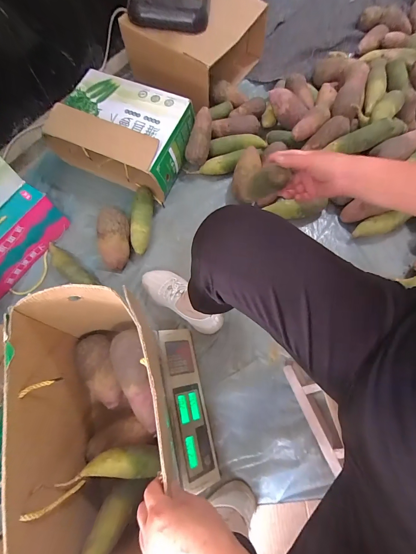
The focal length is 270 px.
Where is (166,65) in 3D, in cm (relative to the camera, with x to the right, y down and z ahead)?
(-14.3, -71.8, 94.9)

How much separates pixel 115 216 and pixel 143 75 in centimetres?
64.7

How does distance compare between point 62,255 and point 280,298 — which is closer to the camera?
point 280,298

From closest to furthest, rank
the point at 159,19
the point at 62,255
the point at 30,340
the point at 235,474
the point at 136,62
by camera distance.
the point at 30,340
the point at 235,474
the point at 62,255
the point at 159,19
the point at 136,62

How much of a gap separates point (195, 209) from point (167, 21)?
59.9 cm

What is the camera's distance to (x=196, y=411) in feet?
2.031

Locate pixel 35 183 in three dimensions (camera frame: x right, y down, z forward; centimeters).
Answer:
(-55.3, -29.8, 88.5)

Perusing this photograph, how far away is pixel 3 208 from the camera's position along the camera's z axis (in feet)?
2.279

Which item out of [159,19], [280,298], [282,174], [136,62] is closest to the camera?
[280,298]

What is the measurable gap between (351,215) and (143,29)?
0.868m

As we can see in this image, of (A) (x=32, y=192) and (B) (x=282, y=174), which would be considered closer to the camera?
(B) (x=282, y=174)

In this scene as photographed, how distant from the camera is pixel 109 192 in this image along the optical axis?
87.8cm

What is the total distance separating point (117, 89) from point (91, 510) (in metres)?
1.007

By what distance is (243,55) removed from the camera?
1021 millimetres

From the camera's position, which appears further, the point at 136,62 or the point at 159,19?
the point at 136,62

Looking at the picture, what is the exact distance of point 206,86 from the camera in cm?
90.1

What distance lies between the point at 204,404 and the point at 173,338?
0.172 meters

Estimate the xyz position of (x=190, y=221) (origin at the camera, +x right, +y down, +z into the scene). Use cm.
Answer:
(-5.5, -16.7, 84.0)

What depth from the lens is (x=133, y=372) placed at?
48.0cm

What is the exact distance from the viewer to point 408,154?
0.829 metres

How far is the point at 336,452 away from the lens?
589 millimetres

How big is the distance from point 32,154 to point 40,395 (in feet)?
2.737

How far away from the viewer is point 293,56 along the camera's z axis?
1.113 meters
